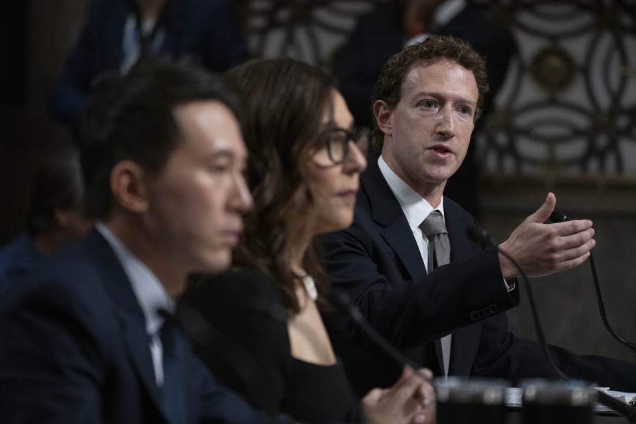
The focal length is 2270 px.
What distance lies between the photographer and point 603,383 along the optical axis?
5.54m

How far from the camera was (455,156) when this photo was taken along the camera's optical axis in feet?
19.0

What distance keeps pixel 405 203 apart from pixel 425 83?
0.34 metres

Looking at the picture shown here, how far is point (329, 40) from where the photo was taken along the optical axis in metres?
11.6

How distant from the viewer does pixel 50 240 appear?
29.4 feet

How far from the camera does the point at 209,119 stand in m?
3.36

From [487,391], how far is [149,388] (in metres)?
0.48

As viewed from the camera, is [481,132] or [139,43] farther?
[481,132]

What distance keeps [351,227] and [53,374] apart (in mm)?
2538

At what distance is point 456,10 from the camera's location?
938 cm

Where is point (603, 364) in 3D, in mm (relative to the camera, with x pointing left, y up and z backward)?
(-706, -377, -5614)

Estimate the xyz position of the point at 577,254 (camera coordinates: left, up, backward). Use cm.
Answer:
(-55, -9, -478)

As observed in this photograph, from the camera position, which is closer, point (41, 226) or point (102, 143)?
point (102, 143)

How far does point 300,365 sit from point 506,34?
5.42m

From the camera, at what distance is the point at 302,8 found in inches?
461

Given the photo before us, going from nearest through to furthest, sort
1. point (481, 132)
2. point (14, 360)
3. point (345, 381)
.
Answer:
point (14, 360)
point (345, 381)
point (481, 132)

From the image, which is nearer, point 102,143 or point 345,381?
point 102,143

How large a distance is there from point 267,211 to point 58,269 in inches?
39.9

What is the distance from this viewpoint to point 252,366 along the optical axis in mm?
3822

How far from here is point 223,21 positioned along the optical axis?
9282 mm

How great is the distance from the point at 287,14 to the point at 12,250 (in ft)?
12.0

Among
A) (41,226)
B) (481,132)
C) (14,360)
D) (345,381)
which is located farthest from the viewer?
(481,132)

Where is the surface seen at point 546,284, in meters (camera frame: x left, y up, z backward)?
(-1.06, -0.33, -10.49)
